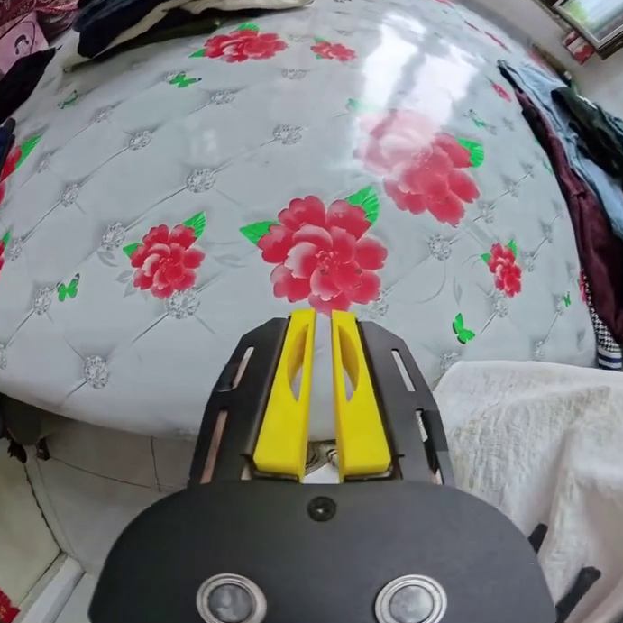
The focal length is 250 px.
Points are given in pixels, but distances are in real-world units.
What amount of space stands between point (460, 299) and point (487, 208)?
0.173 metres

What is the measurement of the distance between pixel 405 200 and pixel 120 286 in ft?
1.150

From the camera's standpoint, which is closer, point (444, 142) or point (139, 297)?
point (139, 297)

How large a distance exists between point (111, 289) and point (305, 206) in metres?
0.233

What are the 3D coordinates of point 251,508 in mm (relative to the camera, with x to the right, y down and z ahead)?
(-14, 44, 46)

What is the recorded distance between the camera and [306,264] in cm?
26.6

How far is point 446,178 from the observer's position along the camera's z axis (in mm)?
314

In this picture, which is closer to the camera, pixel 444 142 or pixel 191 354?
pixel 191 354

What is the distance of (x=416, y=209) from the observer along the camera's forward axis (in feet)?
0.975

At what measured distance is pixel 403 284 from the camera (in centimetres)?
28.1

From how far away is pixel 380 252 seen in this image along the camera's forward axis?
28.1 centimetres

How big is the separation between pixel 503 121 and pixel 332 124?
0.459 metres

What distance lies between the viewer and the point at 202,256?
0.248m

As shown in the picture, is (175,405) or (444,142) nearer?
(175,405)

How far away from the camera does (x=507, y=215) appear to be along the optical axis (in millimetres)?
330

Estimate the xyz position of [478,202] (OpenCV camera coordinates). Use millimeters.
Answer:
(255, -170, 319)

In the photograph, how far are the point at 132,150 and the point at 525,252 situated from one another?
0.611m

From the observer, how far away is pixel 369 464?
6.0 centimetres

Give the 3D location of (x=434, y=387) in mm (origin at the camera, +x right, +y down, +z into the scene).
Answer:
(143, 89, 269)

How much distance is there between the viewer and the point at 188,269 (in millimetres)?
243

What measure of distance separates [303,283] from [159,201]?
0.193 metres
